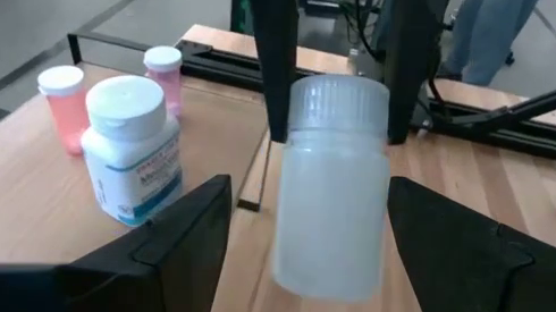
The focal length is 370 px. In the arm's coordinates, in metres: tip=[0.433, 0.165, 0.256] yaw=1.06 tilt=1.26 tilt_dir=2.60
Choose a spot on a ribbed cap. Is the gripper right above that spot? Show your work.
Ribbed cap: pixel (338, 104)
Where the gripper would land: (317, 194)
Gap right in the image ≈ 0.004 m
Gap up in the image ≈ 0.019 m
Image right, in the arm's axes = (cos(yaw), sin(yaw)) = (cos(1.06), sin(1.06)) = (0.489, 0.872)
Image up, in the arm's axes = (-sin(yaw), cos(yaw)) = (-0.872, 0.489)
Move = gap right × image right + gap up × image up = 0.004 × (0.489, 0.872) + 0.019 × (-0.872, 0.489) = (-0.015, 0.013) m
Target = tip + move = (0.433, 0.165) + (-0.015, 0.013) = (0.418, 0.178) m
Length of the move = √((-0.015)² + 0.013²) = 0.01985 m
Lined up (within 0.02 m)? 0.01985 < 0.02, so yes
